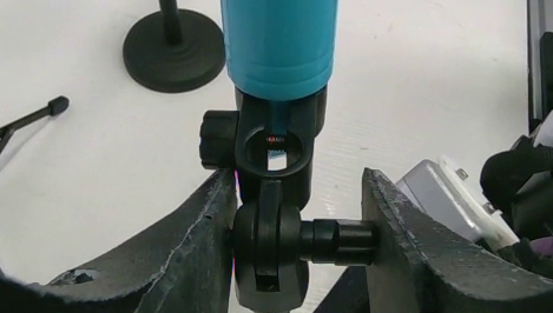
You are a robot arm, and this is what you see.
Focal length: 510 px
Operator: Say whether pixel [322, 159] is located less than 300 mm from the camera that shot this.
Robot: no
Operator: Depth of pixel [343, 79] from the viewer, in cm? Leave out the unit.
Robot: 54.6
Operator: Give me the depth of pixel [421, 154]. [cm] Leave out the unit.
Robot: 50.4
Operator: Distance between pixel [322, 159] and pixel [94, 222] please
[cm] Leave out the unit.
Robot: 21.1
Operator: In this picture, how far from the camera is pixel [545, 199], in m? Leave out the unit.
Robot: 0.263
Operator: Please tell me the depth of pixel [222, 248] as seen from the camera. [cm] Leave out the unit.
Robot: 11.1
